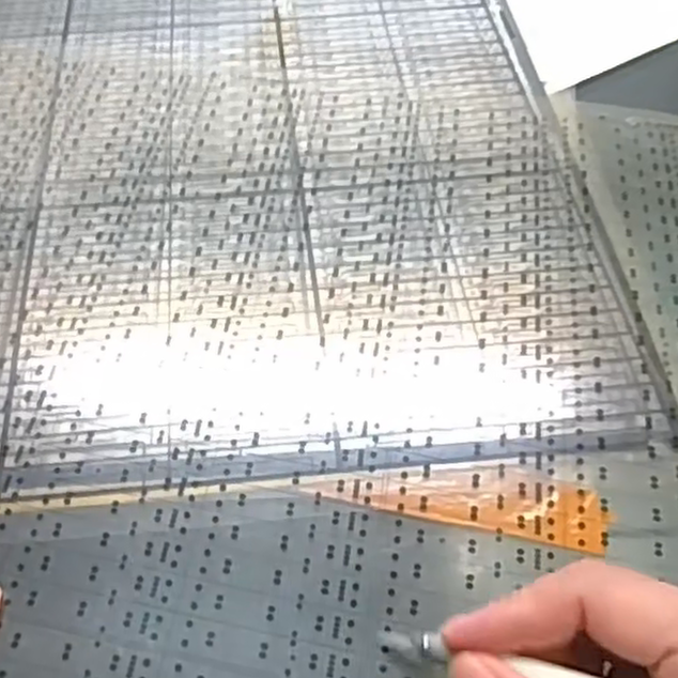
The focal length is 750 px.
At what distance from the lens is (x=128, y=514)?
26.3 cm

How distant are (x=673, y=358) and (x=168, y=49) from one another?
0.963 ft

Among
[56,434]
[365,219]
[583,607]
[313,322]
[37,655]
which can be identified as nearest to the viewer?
[583,607]

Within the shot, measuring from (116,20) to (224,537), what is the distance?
1.003 ft

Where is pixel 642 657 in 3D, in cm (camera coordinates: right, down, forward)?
(7.5, 7.8, 20.6)

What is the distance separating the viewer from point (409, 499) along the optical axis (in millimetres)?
271

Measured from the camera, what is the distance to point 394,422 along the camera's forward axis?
0.283 m

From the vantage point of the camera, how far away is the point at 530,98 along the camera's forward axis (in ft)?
1.263

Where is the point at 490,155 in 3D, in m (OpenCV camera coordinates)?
(0.072, -0.089, 0.361)

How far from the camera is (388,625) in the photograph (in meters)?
0.251

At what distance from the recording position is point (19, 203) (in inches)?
13.00

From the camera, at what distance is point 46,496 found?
26.4 cm

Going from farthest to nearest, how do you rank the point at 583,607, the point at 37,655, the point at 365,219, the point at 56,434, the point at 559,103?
the point at 559,103 > the point at 365,219 > the point at 56,434 > the point at 37,655 > the point at 583,607

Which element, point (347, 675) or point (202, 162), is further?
point (202, 162)

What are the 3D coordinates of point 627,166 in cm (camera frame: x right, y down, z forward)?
(13.6, -8.3, 36.1)

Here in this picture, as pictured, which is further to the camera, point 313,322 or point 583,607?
point 313,322

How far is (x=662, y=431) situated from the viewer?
0.287 m

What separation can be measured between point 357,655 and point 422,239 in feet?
0.549

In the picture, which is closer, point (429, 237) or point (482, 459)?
point (482, 459)

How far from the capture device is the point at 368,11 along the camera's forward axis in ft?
1.388

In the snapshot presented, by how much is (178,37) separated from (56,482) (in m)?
0.259

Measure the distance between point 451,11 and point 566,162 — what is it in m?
0.132

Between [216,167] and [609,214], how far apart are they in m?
0.181
